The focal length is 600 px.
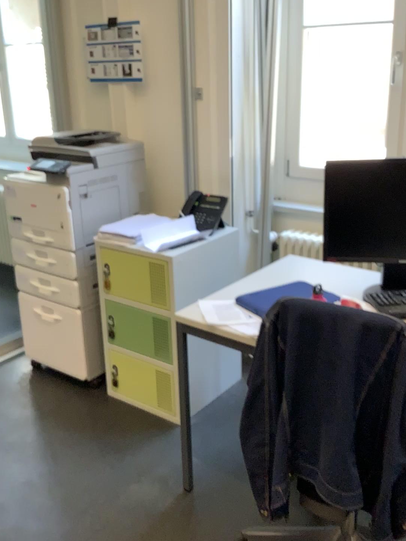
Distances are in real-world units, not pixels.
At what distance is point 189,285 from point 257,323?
0.64 meters

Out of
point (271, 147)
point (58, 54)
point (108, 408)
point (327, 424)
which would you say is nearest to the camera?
point (327, 424)

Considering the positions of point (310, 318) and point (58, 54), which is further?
point (58, 54)

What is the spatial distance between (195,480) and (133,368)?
66 cm

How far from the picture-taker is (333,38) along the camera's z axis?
3021 millimetres

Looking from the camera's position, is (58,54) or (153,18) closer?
(153,18)

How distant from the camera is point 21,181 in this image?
9.30ft

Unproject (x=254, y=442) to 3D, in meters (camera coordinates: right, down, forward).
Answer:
(0.15, 0.49, 1.76)

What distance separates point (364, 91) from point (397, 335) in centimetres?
180

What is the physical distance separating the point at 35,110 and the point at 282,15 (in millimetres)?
2293

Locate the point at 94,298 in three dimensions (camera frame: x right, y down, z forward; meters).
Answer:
(-0.53, 0.14, 2.97)

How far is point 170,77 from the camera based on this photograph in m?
2.95

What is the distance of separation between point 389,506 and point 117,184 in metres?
1.94

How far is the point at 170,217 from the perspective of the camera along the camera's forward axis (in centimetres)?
312

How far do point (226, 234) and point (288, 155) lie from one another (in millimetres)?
673

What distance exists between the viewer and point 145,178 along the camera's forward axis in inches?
125

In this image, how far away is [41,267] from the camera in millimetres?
2985

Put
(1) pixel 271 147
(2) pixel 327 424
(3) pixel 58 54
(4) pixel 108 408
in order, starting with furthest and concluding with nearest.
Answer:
(3) pixel 58 54, (1) pixel 271 147, (4) pixel 108 408, (2) pixel 327 424

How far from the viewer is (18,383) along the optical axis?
312 cm

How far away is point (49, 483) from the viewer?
2401 millimetres

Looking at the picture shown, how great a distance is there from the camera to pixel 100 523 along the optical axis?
2.20m

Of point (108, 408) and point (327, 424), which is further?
point (108, 408)

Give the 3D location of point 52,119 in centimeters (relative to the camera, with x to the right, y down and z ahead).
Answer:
(-99, -100, 394)
